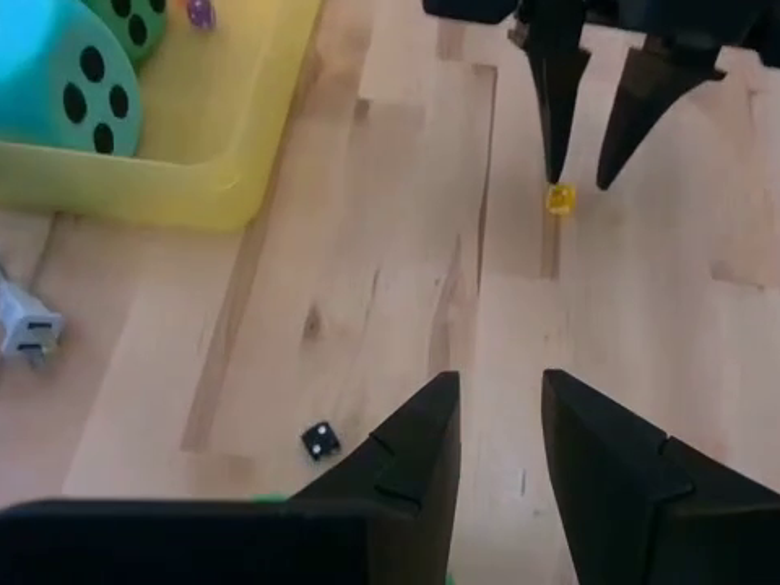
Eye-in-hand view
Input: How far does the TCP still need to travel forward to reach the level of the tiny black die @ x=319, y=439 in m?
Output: 0.10 m
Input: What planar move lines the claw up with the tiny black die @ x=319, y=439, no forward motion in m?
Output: Left by 0.07 m, then down by 0.08 m
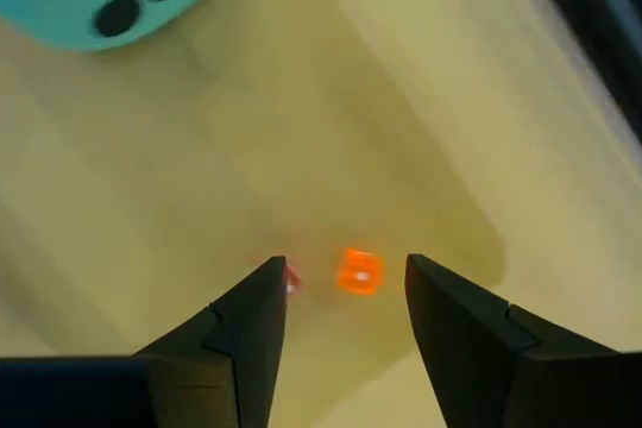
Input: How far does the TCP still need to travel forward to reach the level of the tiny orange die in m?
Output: 0.04 m
